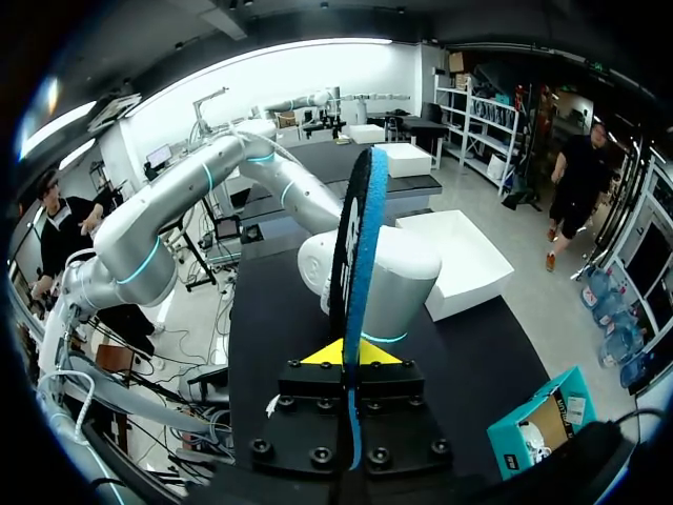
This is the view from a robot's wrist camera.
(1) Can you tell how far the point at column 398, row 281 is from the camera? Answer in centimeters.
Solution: 21.8 centimeters
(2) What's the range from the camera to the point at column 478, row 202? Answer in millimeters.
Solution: 2639 millimeters
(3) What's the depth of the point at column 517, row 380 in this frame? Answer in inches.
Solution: 18.1 inches
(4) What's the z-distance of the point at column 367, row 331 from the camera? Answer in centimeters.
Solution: 26.2 centimeters
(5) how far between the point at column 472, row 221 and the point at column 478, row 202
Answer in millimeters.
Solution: 548 millimeters
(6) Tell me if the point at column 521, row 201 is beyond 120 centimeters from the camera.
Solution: Yes
